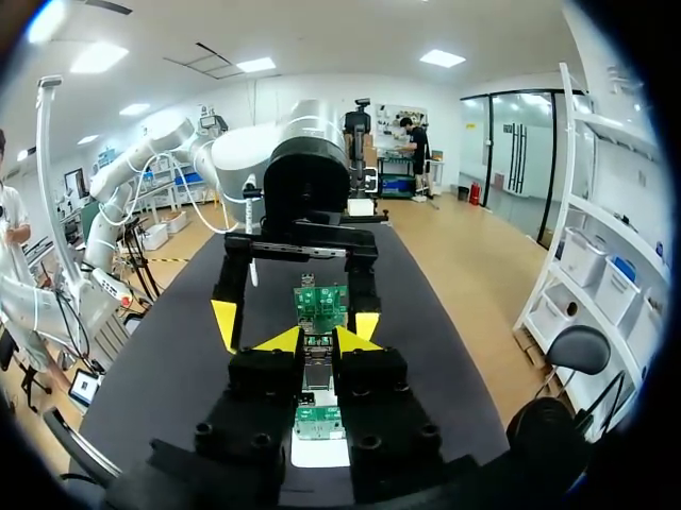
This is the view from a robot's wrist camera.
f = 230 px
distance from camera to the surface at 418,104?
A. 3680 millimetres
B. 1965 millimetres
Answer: A
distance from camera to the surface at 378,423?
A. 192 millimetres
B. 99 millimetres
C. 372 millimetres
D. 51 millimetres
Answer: D
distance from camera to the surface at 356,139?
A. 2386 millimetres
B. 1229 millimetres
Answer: A
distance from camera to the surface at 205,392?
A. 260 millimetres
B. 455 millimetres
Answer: A
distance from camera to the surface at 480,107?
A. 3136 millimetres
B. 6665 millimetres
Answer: A
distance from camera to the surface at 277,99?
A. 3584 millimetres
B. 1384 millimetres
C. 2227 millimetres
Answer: A
